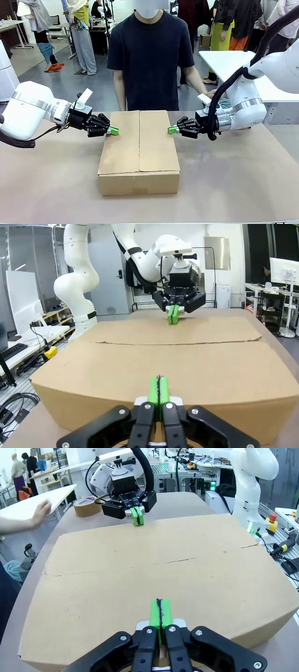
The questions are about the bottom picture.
The distance separating the spot at pixel (195, 567) and the box lid near (154, 574) is roughly 54 mm.
The camera is separated from the box lid near (154, 574) by 208 mm.
Of the pair the spot at pixel (67, 544) and the spot at pixel (167, 559), the one farther out is the spot at pixel (67, 544).
Looking at the spot at pixel (195, 567) and the spot at pixel (126, 458), what sits nearer the lens is the spot at pixel (195, 567).
From the camera's viewpoint, the farther of the spot at pixel (284, 527) and the spot at pixel (253, 646) is the spot at pixel (284, 527).
Going straight from the spot at pixel (175, 617) to the spot at pixel (67, 544) covers 225 mm.
